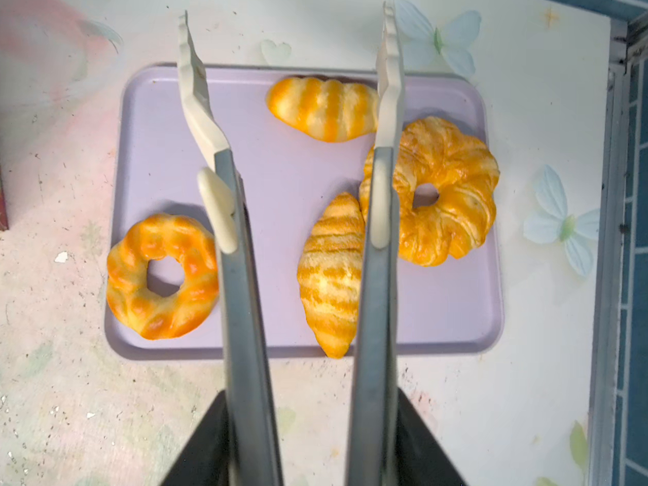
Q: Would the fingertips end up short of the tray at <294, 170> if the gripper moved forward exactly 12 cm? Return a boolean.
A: true
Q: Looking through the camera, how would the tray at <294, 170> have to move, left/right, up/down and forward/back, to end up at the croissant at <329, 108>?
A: right 3.4 cm, up 5.4 cm, back 2.7 cm
